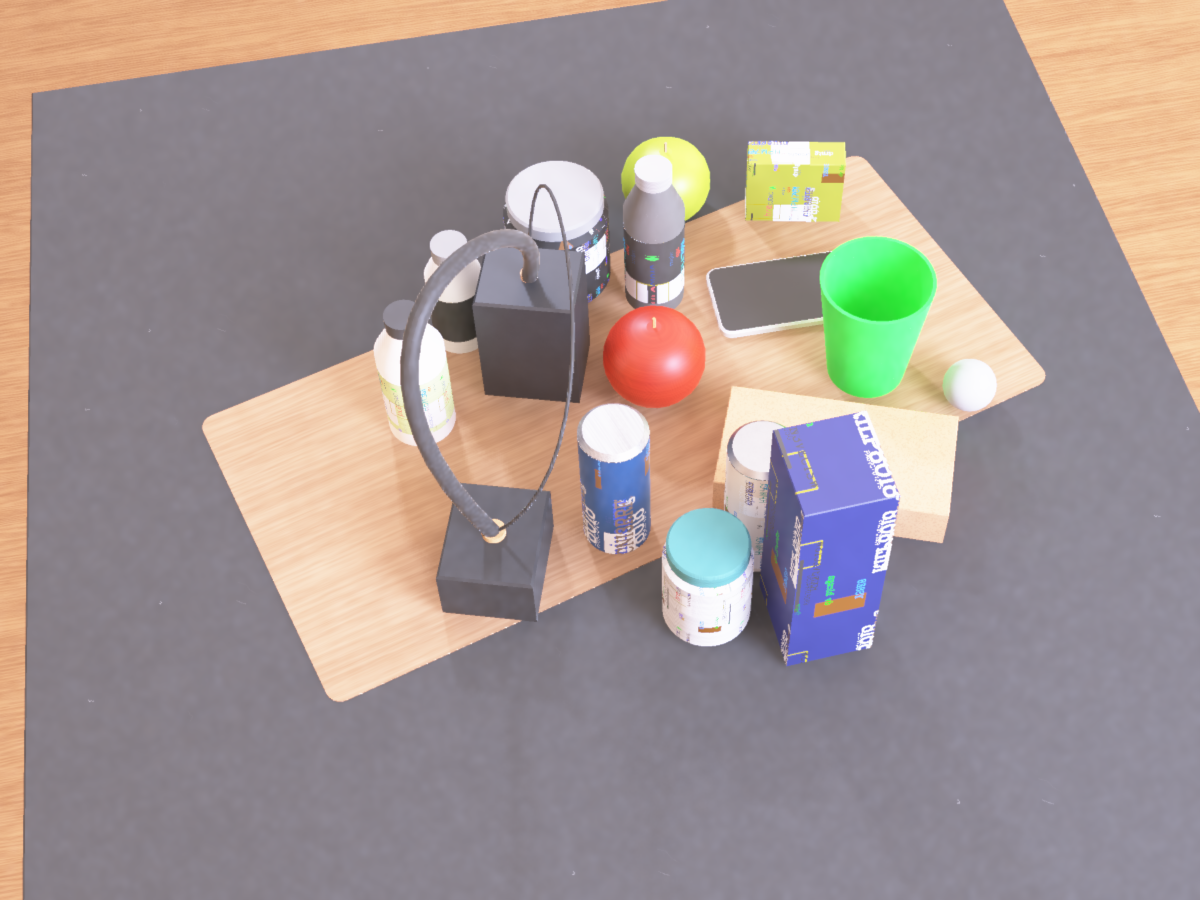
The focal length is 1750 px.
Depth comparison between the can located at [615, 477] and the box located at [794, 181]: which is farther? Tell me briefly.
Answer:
The box is further.
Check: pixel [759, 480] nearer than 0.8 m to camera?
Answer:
no
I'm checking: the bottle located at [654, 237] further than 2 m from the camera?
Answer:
no
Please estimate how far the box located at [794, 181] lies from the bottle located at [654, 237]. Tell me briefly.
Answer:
Best guess: 0.17 m.
